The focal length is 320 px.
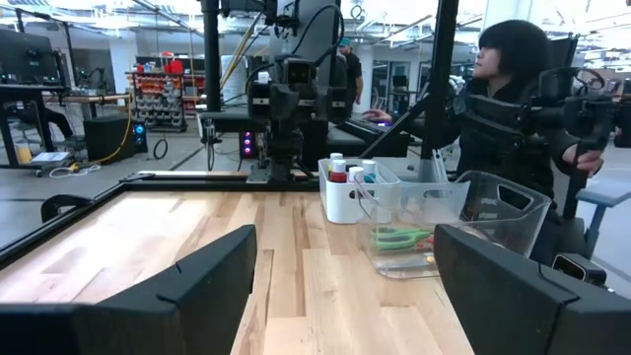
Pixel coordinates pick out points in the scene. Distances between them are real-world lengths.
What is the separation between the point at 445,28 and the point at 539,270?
742mm

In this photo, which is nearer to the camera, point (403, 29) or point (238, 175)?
point (238, 175)

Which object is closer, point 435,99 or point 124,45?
point 435,99

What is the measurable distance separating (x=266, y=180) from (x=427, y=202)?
0.383m

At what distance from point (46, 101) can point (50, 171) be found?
0.917 meters

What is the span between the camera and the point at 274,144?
73.5 centimetres

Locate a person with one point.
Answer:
(515, 51)

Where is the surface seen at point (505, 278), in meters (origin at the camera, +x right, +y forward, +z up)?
(0.043, 0.073, -0.023)

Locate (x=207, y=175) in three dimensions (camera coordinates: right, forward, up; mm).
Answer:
(-287, 824, 13)

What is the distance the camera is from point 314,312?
0.366m

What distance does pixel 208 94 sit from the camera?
110.0 cm

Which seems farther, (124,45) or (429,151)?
(124,45)

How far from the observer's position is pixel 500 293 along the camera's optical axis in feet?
0.245

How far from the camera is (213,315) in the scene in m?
0.073

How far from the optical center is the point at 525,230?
49.7cm

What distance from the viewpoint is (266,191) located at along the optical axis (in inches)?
30.24

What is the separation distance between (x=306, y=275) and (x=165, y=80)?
15.880 feet

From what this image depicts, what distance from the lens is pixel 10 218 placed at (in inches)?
100.79
